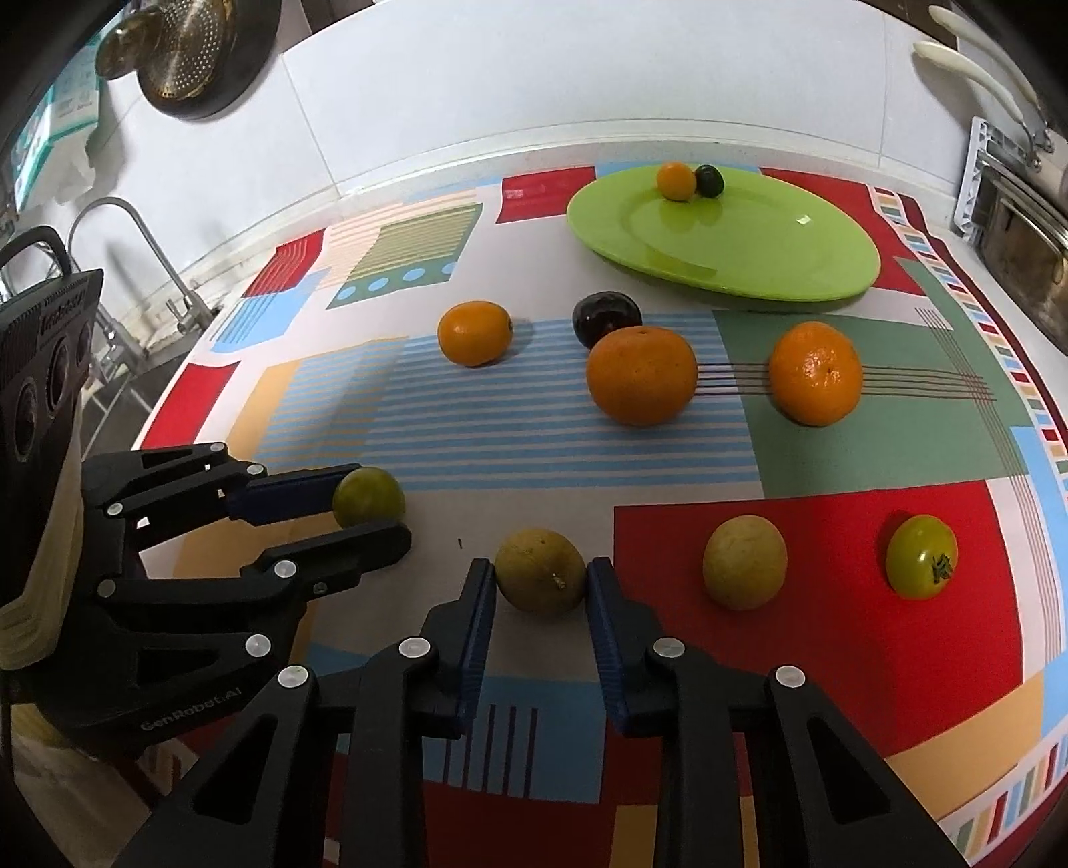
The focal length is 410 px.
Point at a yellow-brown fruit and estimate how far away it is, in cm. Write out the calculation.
Location: (541, 569)
Endpoints: (540, 528), (540, 616)
Apparent span = 616 - 528 = 88 px
Real span ≈ 2.6 cm
Distance from the camera = focal length · real span / apparent span = 410 · 2.6 / 88 = 12.1 cm
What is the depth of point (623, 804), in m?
0.086
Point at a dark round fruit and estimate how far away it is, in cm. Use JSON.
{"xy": [709, 181], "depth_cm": 25.0}
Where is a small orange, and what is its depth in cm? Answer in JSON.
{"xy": [676, 181], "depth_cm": 24.8}
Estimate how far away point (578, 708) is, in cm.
10.6
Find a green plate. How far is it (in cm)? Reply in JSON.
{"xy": [768, 268], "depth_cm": 20.0}
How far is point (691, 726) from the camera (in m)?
0.055
